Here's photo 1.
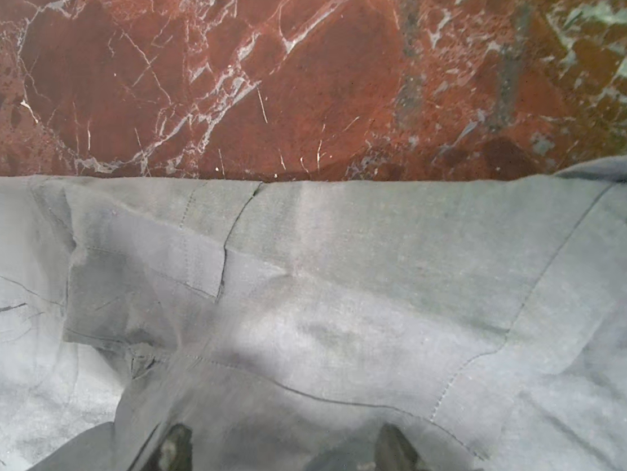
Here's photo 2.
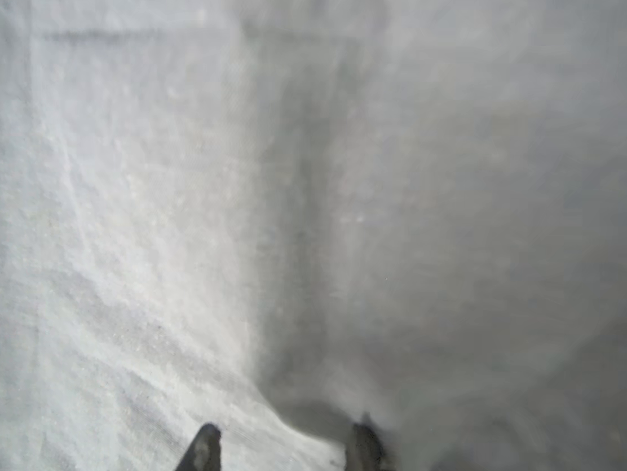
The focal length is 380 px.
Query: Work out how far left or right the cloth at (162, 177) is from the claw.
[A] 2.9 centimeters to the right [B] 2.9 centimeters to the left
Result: [B] 2.9 centimeters to the left
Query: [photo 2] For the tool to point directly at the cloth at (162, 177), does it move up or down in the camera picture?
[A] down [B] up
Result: [B] up
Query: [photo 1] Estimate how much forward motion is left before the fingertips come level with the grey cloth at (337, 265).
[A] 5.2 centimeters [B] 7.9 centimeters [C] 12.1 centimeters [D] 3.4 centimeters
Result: [B] 7.9 centimeters
